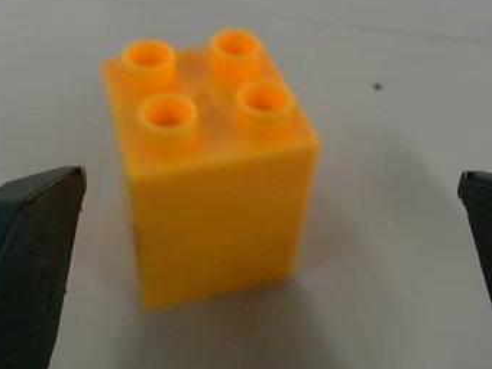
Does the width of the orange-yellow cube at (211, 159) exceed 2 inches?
no
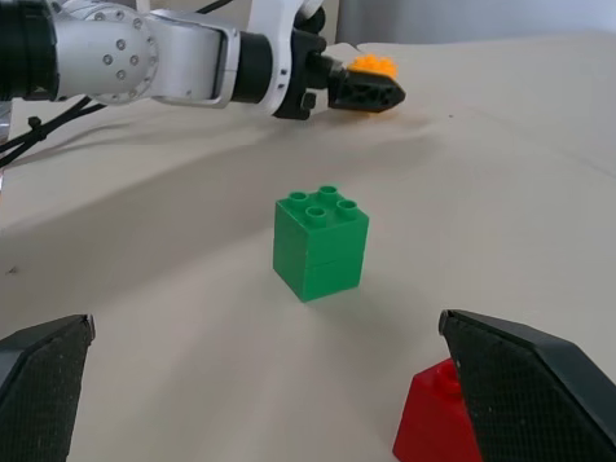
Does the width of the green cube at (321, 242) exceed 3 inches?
no
